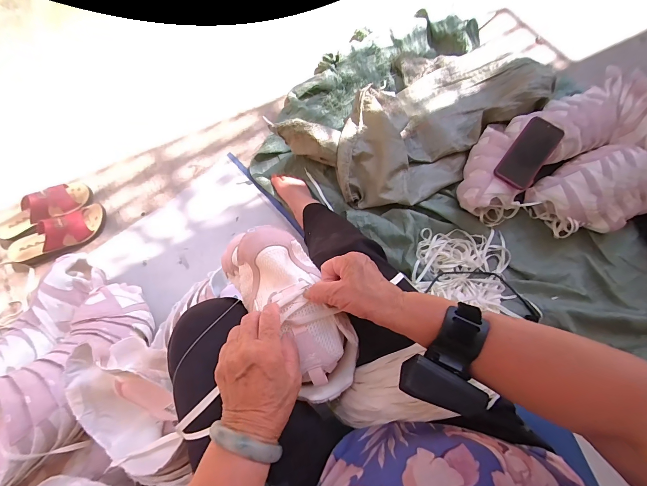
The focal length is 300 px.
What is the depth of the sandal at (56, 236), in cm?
73.8
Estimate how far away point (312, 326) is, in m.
0.34
